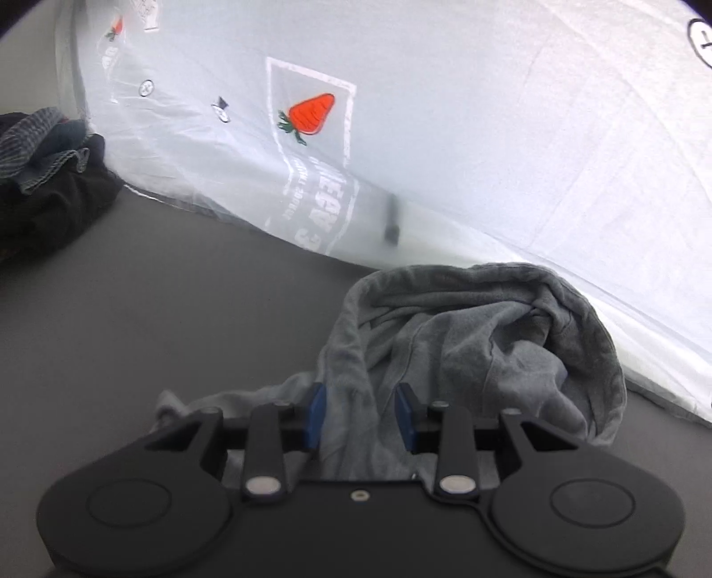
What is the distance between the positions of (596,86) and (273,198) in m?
0.315

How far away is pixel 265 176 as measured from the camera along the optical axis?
323 millimetres

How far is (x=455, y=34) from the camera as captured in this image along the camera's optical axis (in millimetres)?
128

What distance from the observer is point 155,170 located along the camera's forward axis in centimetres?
41.1

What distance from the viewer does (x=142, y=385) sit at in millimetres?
216

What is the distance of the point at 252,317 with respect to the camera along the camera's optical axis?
0.930 ft

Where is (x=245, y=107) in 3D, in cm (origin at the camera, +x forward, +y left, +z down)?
(25.1, 11.0, -18.6)

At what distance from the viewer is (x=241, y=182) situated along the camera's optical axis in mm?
343

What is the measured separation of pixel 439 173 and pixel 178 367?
0.244 m

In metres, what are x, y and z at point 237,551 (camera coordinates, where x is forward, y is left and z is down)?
(0.038, 0.020, 0.038)

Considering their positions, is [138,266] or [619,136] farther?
[138,266]

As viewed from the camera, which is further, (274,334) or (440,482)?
(274,334)

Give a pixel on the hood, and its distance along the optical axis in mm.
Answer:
(481, 337), 214 mm

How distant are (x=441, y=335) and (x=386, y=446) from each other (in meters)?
0.088

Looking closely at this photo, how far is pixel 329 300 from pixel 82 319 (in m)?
0.266

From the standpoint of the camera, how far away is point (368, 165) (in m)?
0.234

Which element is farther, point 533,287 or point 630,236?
point 533,287

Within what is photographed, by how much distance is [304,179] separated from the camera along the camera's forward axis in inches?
12.28
